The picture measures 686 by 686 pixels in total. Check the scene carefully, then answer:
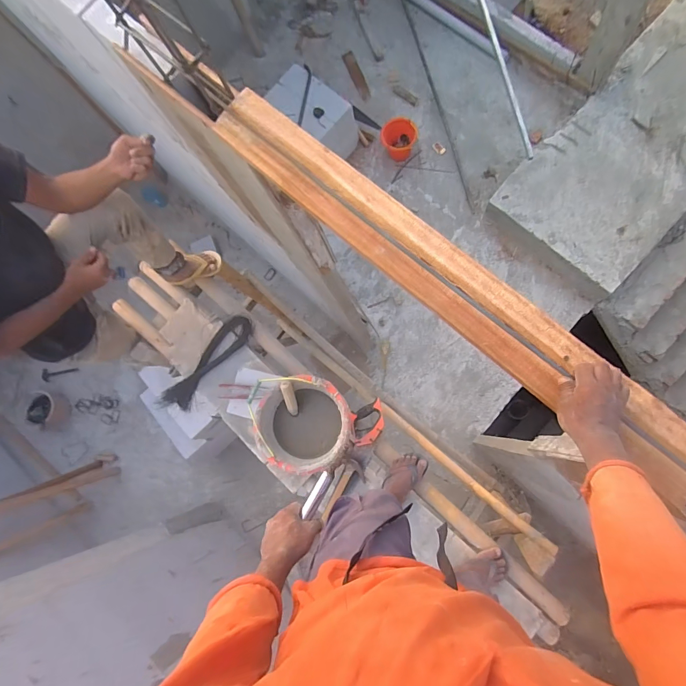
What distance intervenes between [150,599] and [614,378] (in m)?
2.17

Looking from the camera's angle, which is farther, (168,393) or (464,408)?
(464,408)

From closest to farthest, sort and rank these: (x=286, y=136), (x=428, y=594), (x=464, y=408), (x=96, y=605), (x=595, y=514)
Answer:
(x=428, y=594), (x=595, y=514), (x=286, y=136), (x=96, y=605), (x=464, y=408)

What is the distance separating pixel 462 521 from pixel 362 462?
378 mm

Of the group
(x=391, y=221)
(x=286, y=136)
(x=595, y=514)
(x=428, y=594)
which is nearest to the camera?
(x=428, y=594)

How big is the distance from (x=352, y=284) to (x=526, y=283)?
128.1cm

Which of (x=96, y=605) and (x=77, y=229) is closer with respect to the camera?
(x=77, y=229)

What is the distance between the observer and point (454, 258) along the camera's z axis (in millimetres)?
645

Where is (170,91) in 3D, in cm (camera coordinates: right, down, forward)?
(-35.7, -52.7, 89.6)

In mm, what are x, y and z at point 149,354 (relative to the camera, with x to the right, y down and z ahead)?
(-733, 57, 1542)

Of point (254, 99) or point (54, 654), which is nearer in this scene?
point (254, 99)

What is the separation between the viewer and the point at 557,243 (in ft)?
8.23

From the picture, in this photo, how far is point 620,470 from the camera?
0.41m

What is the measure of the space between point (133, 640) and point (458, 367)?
2.25 metres

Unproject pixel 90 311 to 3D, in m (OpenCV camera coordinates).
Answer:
(-0.777, -0.087, 1.280)

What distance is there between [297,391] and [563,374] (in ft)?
2.65

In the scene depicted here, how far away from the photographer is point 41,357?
1.21 meters

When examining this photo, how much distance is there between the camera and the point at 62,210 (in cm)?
110.5

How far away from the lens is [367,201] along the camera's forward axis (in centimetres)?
70.3

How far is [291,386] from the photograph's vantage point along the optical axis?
1145mm

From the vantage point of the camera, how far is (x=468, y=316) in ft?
2.04

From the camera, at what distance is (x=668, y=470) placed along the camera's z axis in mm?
500

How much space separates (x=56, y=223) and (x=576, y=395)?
1.34 metres
